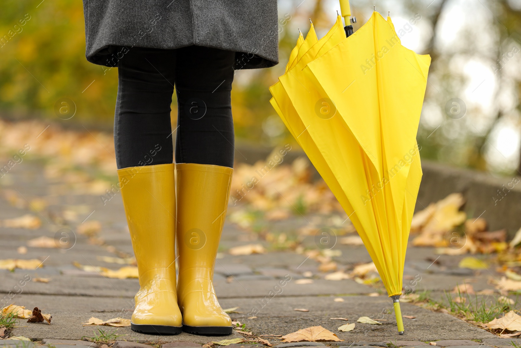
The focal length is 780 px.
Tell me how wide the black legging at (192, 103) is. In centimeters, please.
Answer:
Around 33.0 cm, I'd say.
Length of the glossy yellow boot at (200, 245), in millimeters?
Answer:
I'd guess 369 mm.
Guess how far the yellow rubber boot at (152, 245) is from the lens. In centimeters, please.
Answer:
Close to 167.8 cm.
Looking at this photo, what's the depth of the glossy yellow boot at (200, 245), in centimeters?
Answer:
Its depth is about 170.9 cm.
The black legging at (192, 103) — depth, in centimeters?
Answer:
About 171.1 cm from the camera.
